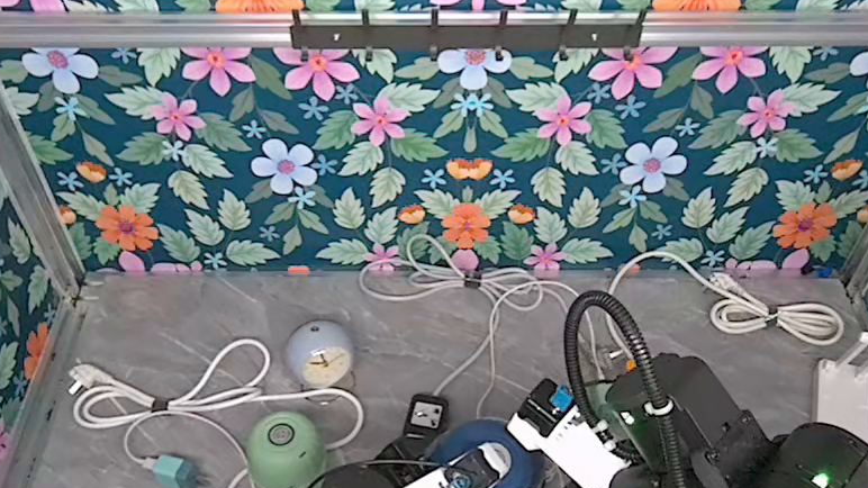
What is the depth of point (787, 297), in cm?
120.7
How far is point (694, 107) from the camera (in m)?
1.055
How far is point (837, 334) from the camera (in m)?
1.118
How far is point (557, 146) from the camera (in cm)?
110.1
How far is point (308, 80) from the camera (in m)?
1.024
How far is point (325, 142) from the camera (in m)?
1.093
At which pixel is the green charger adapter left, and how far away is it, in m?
(178, 475), 0.976 m
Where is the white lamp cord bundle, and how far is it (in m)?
(741, 310), 1.173 m
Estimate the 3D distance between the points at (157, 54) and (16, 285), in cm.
38.8
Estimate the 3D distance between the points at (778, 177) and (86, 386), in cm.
97.8
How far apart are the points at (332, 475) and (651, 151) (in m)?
0.722
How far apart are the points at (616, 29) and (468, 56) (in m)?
0.176
